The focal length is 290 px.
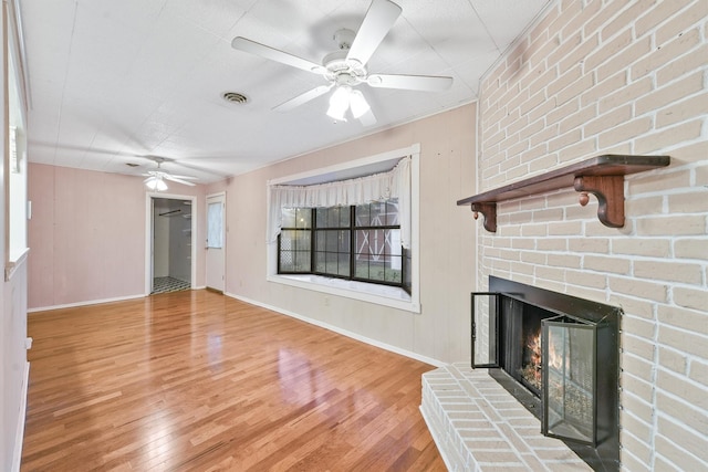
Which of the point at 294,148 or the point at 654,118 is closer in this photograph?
the point at 654,118

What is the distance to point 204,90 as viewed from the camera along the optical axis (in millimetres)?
2320

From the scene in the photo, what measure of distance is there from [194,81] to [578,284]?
9.02 feet

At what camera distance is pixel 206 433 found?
1801 millimetres

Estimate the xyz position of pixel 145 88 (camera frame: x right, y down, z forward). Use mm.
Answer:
(-1629, -1149, 2285)

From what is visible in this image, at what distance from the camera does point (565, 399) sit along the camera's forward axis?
54.7 inches

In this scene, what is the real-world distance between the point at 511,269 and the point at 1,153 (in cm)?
252

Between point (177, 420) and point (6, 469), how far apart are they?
803 mm

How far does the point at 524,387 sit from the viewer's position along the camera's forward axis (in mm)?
1783

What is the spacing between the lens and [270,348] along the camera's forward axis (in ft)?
10.3

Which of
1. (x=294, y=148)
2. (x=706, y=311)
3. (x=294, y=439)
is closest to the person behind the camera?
(x=706, y=311)

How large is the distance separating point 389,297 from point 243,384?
1.60 m

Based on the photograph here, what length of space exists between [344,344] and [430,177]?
2021mm

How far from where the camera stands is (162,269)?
8.09 meters

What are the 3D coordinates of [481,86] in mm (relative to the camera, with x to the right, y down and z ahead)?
(981, -1147, 2246)

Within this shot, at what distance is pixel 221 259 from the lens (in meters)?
5.92

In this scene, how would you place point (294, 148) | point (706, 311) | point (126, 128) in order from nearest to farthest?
point (706, 311) < point (126, 128) < point (294, 148)

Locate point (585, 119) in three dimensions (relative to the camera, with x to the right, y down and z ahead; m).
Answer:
(1.04, -0.52, 1.32)

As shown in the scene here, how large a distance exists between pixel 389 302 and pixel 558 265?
73.6 inches

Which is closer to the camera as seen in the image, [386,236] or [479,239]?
[479,239]

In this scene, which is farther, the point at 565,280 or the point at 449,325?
the point at 449,325

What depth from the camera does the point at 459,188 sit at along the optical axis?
2613 millimetres

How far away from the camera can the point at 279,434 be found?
5.90 ft
